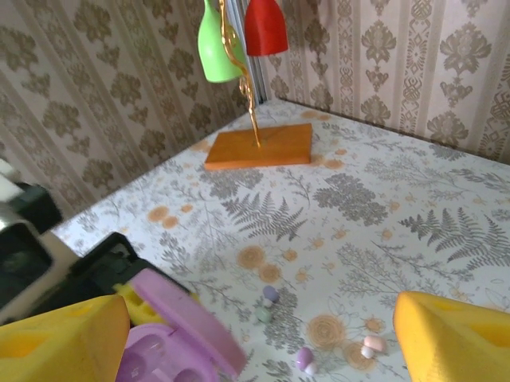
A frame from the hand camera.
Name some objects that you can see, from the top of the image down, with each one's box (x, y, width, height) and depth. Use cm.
1. purple plastic container: [116, 269, 131, 113]; 13.3 cm
2. purple mushroom toy: [296, 347, 21, 29]; 31.9 cm

